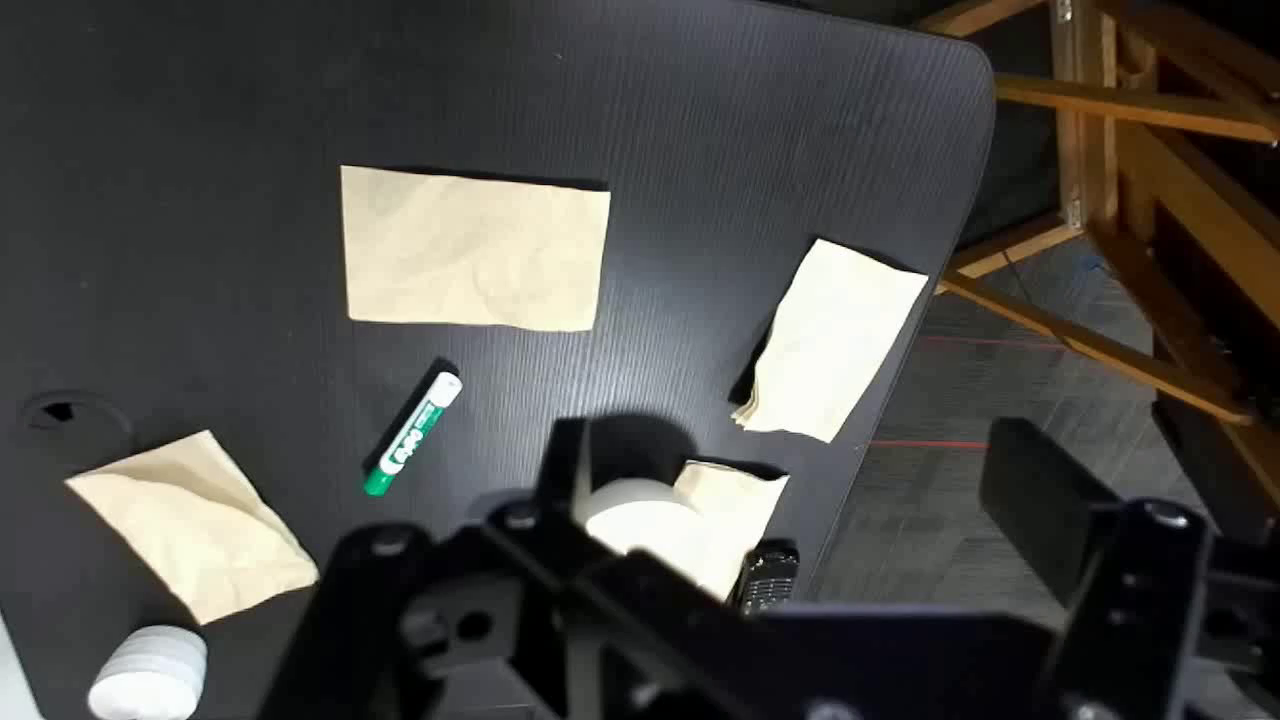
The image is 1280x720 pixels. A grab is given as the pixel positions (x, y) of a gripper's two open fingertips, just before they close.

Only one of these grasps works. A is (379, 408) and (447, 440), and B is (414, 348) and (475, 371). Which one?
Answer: A

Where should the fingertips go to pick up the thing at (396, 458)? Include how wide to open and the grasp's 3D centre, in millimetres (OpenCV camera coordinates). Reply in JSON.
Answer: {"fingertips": [[385, 419], [432, 440]], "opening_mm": 38, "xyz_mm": [-177, 50, 549]}

